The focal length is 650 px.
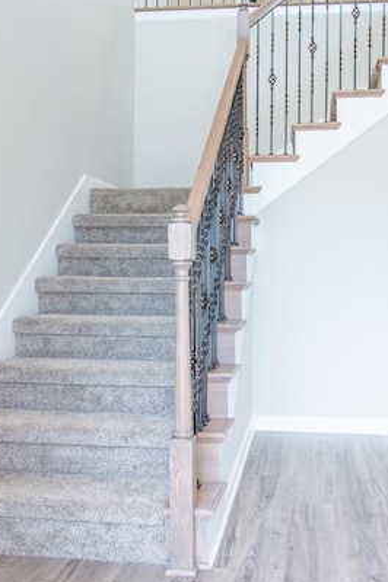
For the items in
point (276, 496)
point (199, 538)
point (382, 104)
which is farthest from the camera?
point (382, 104)

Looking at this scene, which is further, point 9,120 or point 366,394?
point 366,394

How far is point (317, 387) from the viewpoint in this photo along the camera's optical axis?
402 cm

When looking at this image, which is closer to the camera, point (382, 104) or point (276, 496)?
point (276, 496)

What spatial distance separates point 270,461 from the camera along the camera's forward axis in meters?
3.47

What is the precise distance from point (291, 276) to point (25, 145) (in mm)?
1724

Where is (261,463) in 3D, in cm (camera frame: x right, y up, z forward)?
(36, -90, 345)

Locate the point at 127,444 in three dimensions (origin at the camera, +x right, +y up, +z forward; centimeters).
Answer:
(-25, -60, 261)

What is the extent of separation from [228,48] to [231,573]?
4.02 metres

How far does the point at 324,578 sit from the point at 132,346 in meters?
1.37

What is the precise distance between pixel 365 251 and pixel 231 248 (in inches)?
37.8

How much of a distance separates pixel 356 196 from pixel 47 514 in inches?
100

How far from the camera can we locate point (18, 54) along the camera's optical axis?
328 cm

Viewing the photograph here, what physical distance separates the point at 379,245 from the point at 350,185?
0.41 m

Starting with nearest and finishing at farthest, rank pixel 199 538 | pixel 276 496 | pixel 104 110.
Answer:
pixel 199 538, pixel 276 496, pixel 104 110

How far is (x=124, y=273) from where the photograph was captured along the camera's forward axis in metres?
3.72

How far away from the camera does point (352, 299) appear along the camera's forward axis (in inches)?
156

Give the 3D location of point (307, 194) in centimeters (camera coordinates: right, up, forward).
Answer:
(71, 60, 399)

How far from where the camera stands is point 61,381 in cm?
293

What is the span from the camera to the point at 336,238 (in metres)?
3.96

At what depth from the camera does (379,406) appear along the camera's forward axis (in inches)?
156

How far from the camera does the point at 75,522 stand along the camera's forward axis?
2439mm

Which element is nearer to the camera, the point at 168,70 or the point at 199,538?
the point at 199,538
